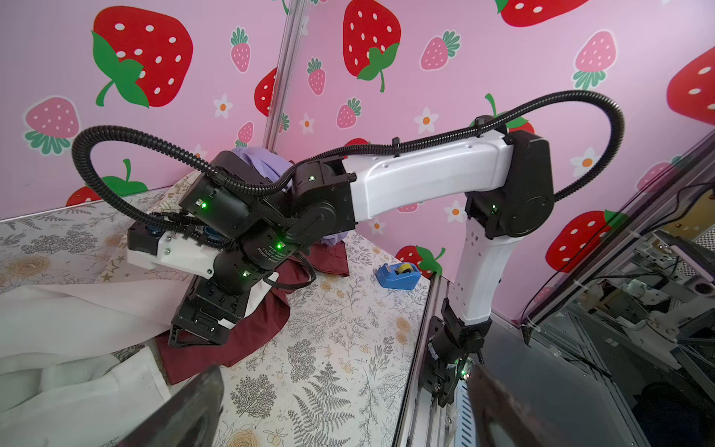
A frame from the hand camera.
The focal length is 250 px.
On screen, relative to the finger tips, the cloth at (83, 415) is lower.
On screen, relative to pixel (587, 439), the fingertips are higher.
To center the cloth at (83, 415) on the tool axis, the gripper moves 11.9 inches to the left and 8.4 inches down.
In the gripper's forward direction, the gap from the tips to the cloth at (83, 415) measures 4.3 inches.
